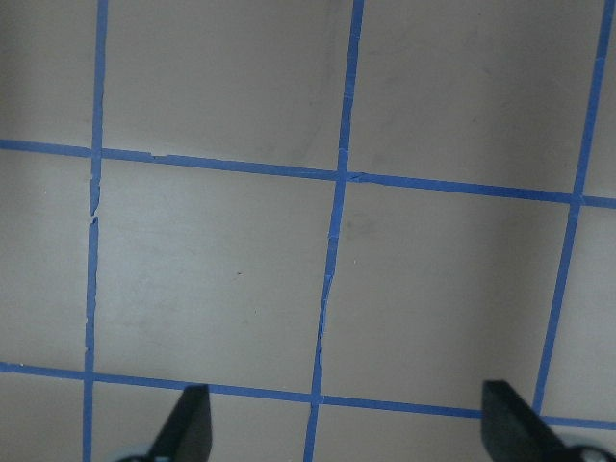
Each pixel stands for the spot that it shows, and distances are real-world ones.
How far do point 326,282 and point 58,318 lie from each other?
286 millimetres

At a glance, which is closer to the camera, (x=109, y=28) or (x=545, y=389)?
(x=109, y=28)

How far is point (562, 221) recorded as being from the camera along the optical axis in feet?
1.48

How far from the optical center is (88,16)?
427mm

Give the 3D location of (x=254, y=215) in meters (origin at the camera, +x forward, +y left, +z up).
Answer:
(0.453, 0.055, 0.018)

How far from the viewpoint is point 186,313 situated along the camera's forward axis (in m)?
0.47

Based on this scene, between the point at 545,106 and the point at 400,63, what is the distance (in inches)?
5.81

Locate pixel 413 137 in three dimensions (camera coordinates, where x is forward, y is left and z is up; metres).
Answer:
(0.441, -0.103, 0.094)

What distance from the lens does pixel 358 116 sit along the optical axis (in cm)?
43.8

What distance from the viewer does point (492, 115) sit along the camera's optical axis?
43.7 centimetres

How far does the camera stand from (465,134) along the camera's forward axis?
44.0cm

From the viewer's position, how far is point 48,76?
0.43 metres

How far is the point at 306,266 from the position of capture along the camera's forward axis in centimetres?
46.0

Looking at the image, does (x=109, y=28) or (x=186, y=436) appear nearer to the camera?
(x=186, y=436)

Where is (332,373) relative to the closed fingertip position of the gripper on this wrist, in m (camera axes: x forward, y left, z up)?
(0.317, -0.013, -0.093)

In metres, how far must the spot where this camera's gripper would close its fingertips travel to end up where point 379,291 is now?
0.31

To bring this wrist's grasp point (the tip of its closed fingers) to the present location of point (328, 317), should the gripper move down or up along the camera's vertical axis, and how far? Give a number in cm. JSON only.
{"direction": "down", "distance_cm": 3.1}

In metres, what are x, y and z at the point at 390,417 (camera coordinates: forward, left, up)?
(0.483, -0.088, -0.200)

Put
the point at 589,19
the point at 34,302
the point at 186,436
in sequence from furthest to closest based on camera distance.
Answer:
the point at 34,302, the point at 589,19, the point at 186,436

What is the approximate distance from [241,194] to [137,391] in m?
0.24

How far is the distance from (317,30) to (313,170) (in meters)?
0.13

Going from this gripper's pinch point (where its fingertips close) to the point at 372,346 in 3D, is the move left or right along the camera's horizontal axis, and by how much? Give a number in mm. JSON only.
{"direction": "right", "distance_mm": 55}

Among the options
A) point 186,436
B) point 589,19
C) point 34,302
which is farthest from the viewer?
point 34,302

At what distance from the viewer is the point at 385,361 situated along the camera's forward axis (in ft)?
1.56

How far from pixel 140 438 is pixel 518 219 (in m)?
0.47

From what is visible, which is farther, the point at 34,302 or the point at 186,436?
the point at 34,302

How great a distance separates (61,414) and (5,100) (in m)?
0.33
